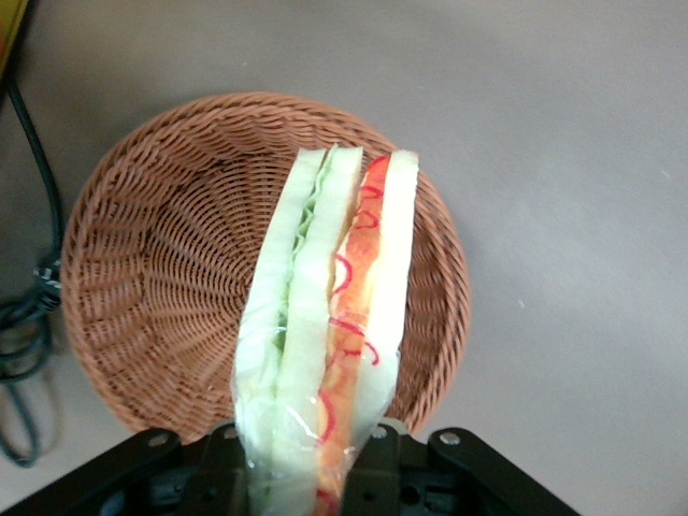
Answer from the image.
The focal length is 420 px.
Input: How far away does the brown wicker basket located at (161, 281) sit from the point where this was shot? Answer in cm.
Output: 34.1
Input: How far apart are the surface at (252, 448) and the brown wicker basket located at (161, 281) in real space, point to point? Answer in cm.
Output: 27.0
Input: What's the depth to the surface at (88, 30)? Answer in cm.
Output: 31.4
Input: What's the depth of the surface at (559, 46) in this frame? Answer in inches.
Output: 11.6
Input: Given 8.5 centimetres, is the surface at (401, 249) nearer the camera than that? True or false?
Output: False.
